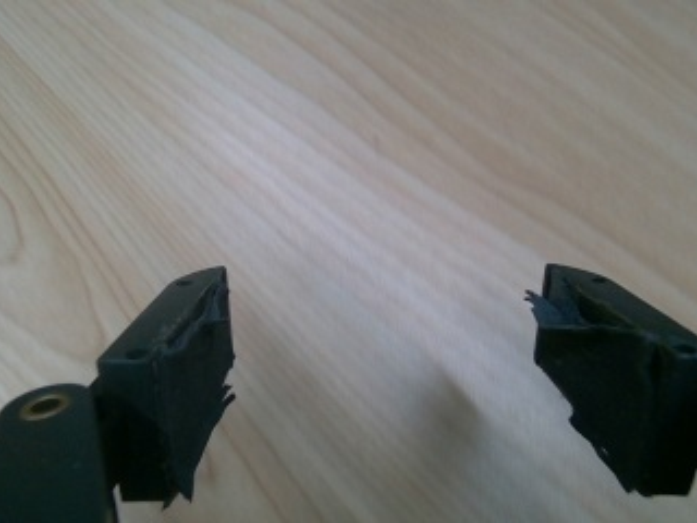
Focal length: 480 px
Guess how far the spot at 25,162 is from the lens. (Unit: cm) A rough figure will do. 14 cm.
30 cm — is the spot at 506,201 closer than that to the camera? Yes.
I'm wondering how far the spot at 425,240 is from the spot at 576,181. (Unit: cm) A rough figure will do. 6 cm.
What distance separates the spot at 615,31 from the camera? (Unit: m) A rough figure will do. 0.21 m.
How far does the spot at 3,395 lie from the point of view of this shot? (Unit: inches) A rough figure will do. 4 in.
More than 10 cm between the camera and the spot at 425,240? Yes.
